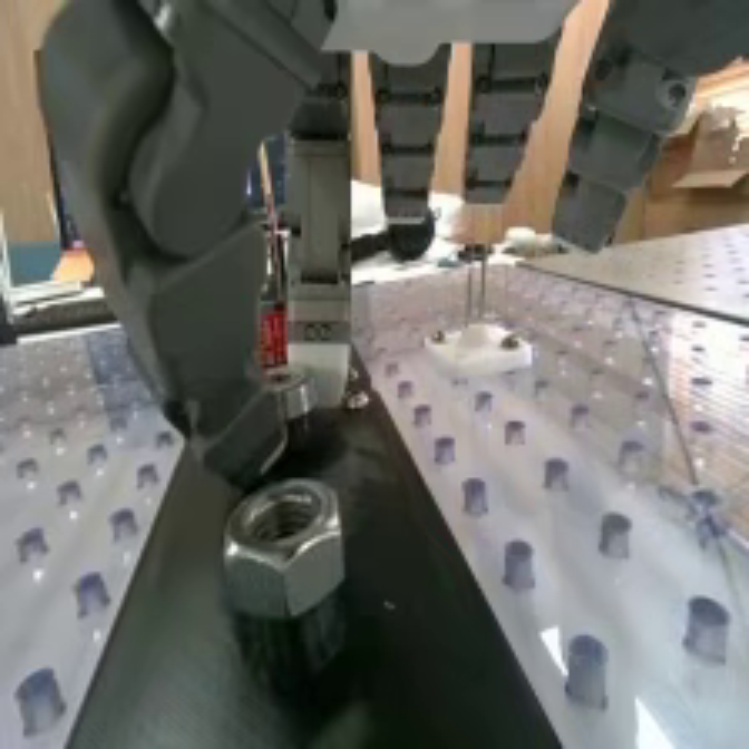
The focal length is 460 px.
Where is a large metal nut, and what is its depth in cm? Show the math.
Location: (285, 543)
Endpoints: (225, 548), (342, 548)
Size in the image = 342 − 225 = 117 px
Actual size ≈ 1.8 cm
Distance from the camera = focal length × actual size ÷ size in the image = 460 × 1.8 ÷ 117 = 7.1 cm
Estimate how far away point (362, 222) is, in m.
1.10
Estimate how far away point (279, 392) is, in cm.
13.3
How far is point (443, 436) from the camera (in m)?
0.15
